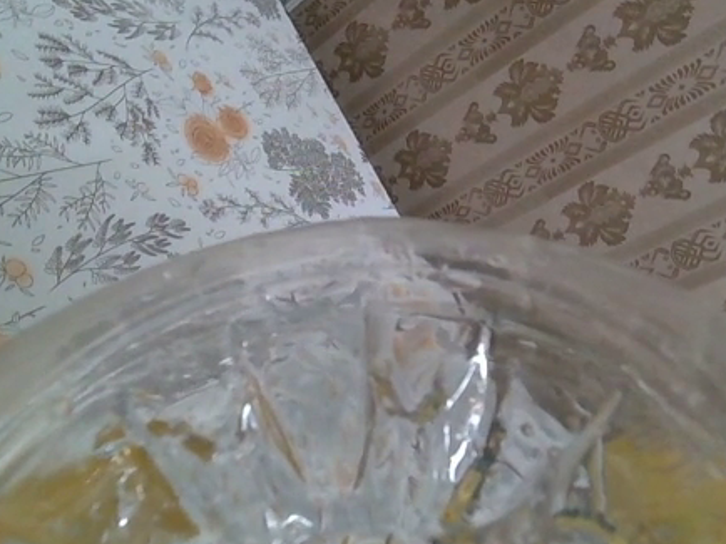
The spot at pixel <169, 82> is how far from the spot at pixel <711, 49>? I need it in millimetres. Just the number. 459
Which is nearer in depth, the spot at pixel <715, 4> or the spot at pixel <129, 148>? spot at pixel <129, 148>
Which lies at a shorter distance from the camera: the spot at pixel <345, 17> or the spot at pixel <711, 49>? spot at pixel <711, 49>
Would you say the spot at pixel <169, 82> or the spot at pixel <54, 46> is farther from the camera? spot at pixel <169, 82>
